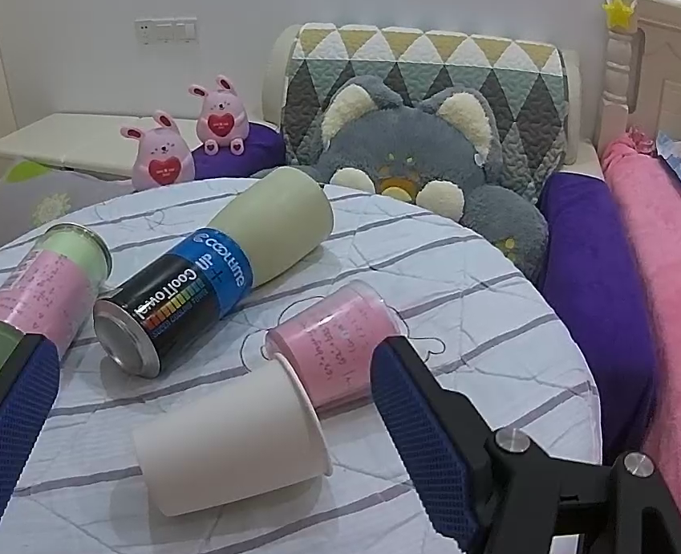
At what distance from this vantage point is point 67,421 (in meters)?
0.279

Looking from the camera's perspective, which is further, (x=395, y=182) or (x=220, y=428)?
(x=395, y=182)

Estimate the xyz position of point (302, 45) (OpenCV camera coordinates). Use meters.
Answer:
(-0.072, -0.556, 1.110)

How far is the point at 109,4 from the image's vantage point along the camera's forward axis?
133.5 cm

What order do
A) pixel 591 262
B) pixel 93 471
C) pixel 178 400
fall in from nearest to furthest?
pixel 93 471
pixel 178 400
pixel 591 262

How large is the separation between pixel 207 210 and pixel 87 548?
37.3 centimetres

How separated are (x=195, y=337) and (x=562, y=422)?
10.18 inches

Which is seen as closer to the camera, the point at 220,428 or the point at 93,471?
the point at 220,428

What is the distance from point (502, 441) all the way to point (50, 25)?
6.516 feet

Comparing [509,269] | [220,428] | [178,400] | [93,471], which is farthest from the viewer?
[509,269]

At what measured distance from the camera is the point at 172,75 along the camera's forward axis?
4.681 ft

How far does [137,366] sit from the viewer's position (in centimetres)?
30.8

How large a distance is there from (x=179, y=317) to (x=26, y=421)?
0.229 metres

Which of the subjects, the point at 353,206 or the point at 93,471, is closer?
the point at 93,471

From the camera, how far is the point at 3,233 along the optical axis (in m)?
1.091

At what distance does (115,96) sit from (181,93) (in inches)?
11.93

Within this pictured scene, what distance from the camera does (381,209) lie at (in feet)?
1.704

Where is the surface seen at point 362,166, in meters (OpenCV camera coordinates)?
(0.048, -0.216, 0.973)

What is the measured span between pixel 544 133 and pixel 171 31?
1.127m

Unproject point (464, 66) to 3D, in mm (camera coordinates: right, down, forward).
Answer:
(294, -447, 1009)

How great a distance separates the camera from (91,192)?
3.656 feet

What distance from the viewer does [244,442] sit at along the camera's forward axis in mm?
224

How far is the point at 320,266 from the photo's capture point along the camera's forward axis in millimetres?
437
